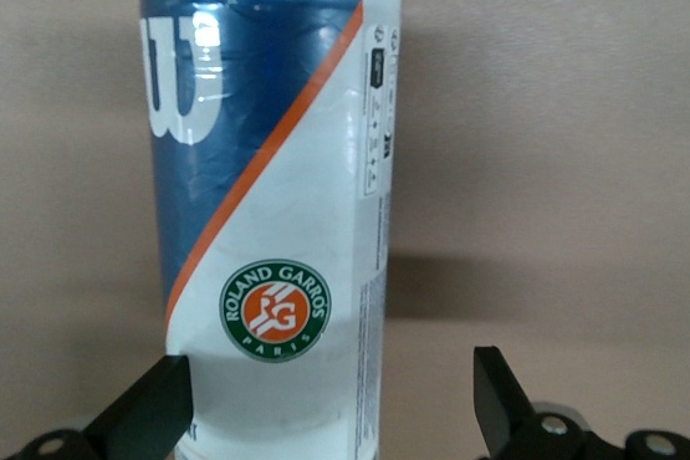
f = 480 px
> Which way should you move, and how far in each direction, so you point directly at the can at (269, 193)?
Left: 1.3 centimetres, up: 6.2 centimetres.
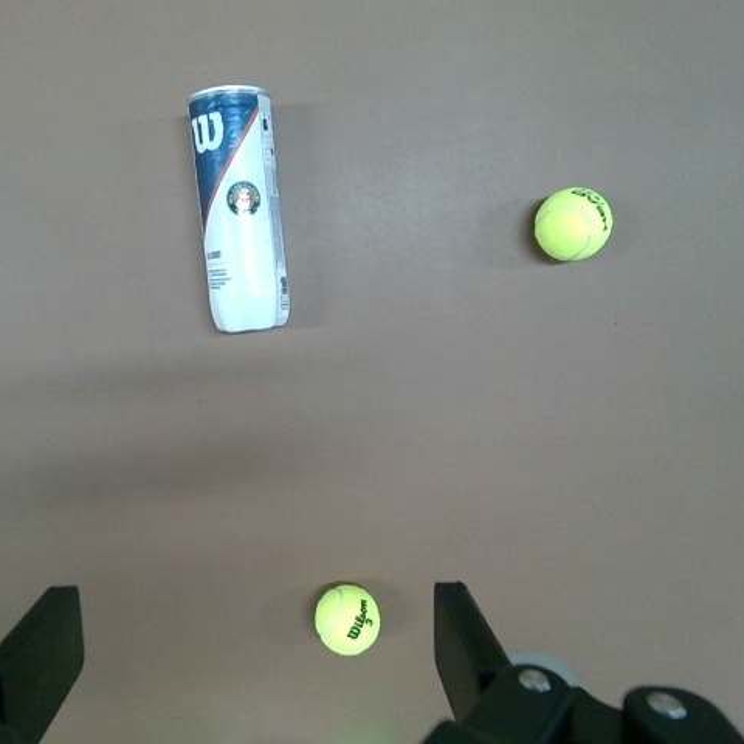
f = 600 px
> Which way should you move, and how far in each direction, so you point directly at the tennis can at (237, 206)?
Left: 3.8 centimetres, up: 16.2 centimetres.
